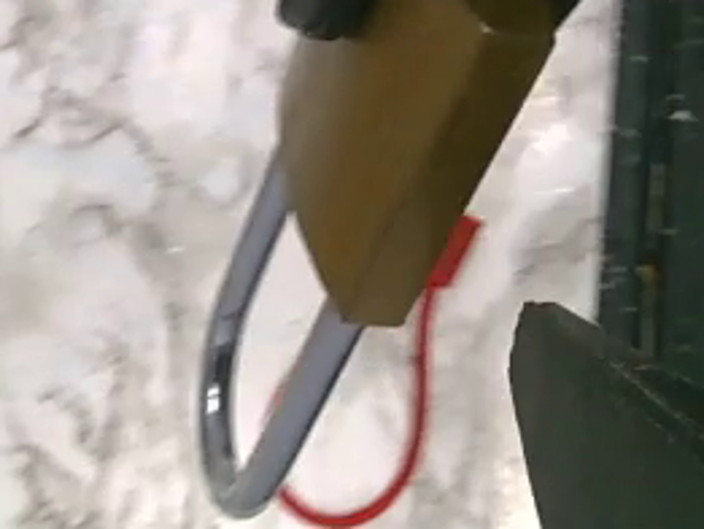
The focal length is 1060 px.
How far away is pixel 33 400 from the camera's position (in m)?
0.43

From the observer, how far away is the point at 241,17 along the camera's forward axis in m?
0.44

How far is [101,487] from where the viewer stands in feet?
1.41

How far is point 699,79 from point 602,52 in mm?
42

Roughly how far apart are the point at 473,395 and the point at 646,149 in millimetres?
125

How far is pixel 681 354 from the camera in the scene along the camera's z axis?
45.0cm

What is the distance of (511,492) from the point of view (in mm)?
441

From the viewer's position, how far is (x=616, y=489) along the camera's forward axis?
10.8 cm

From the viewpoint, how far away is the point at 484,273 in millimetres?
445

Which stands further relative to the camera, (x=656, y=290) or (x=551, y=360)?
(x=656, y=290)

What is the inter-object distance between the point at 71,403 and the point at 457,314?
16.3cm

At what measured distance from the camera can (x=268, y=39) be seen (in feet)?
1.45

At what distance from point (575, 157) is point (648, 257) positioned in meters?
0.05

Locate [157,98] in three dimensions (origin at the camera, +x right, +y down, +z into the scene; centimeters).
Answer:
(-8.2, -7.0, 43.9)

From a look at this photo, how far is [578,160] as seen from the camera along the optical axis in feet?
1.48

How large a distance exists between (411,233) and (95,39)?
1.143 feet

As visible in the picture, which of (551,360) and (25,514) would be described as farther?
(25,514)

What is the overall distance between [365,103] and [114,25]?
0.34m

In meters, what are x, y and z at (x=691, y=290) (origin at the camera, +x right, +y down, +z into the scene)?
(0.138, 0.010, 0.451)

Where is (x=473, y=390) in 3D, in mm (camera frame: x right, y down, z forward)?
(48, 50, 442)
